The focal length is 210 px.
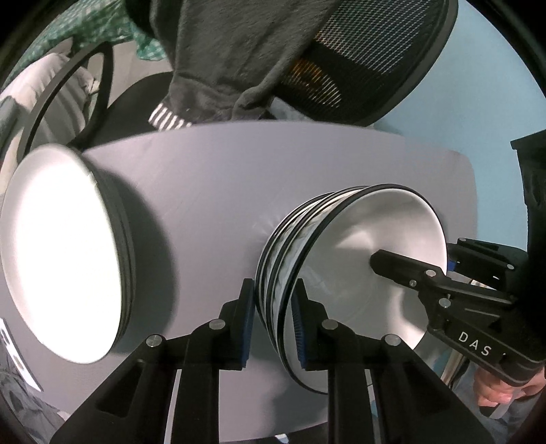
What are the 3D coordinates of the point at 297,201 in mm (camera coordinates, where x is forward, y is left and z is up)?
(177, -22, 25)

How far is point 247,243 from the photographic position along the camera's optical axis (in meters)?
0.170

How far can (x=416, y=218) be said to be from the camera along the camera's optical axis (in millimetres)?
110

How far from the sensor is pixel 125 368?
4.7 centimetres

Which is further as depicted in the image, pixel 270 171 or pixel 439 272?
pixel 270 171

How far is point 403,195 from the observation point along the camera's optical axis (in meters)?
0.102

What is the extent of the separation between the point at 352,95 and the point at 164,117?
0.324m

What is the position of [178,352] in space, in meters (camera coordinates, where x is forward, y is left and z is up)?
(0.065, 0.036, -0.047)

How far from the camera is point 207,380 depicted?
0.048 metres

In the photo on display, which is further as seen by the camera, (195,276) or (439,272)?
(195,276)

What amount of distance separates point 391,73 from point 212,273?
0.271 metres

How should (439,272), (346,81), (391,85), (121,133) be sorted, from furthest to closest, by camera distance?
(121,133)
(346,81)
(391,85)
(439,272)

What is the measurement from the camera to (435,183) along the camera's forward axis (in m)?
0.221

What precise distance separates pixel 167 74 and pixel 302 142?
379mm

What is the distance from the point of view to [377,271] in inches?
5.31

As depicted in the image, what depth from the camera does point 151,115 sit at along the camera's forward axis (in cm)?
31.4

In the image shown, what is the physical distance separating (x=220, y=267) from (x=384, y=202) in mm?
131

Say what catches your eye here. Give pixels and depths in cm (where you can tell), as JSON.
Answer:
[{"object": "grey table", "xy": [212, 191], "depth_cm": 16.0}, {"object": "chair", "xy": [358, 57]}]
